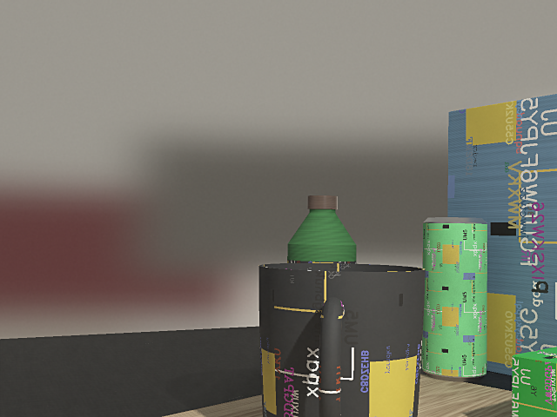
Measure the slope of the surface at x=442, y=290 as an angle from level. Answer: 90°
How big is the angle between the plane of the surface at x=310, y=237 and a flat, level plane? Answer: 56°
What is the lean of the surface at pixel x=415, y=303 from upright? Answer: 2°
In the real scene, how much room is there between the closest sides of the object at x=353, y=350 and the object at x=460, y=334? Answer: 15.0 centimeters
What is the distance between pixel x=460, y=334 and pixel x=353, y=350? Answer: 23.8 centimeters
